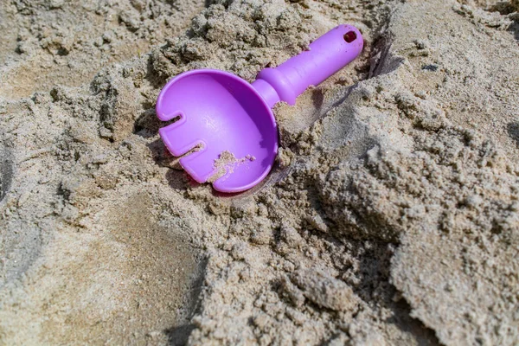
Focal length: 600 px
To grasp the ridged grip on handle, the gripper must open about 3.1cm.
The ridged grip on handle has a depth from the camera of 52.2cm.
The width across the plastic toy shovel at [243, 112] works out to 9.3cm.
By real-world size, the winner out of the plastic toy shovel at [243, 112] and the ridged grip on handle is the plastic toy shovel.
